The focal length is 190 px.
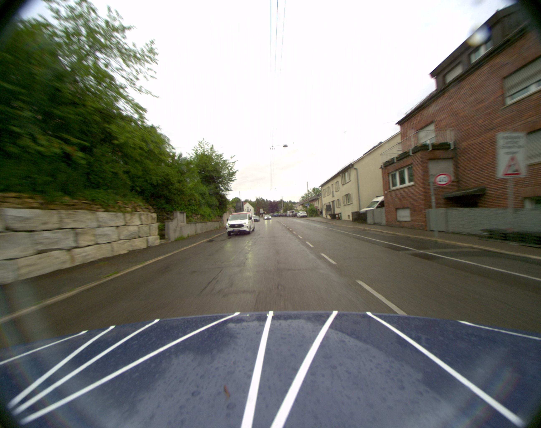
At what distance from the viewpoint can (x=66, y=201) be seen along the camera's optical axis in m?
7.43

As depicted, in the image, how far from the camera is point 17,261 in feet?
17.2

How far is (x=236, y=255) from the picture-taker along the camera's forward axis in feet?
26.8

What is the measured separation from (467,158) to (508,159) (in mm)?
4722

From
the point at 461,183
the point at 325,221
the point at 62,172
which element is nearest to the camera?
the point at 62,172

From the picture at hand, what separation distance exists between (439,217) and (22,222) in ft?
55.4

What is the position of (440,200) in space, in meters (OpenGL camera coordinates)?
(9.77, 0.88, -11.00)

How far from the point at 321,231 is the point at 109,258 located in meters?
13.2

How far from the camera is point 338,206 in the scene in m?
30.7

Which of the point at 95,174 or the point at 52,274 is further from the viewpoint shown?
the point at 95,174

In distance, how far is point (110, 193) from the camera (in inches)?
374

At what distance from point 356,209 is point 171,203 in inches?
740

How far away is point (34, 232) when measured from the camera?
5.77m

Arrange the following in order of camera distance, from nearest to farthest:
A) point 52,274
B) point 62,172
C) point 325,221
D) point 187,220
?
point 52,274 → point 62,172 → point 187,220 → point 325,221

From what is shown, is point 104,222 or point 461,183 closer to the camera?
point 104,222

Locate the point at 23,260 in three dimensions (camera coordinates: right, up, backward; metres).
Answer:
(-7.03, -1.25, -5.39)

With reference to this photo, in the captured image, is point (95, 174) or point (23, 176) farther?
point (95, 174)

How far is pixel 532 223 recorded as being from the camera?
6564 millimetres

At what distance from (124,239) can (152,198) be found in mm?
7956

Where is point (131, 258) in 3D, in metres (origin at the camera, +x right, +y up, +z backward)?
(-6.31, -1.88, -8.54)

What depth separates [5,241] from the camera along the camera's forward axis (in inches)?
199

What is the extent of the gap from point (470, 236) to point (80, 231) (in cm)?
1623

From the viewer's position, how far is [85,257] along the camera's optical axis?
7.00 meters
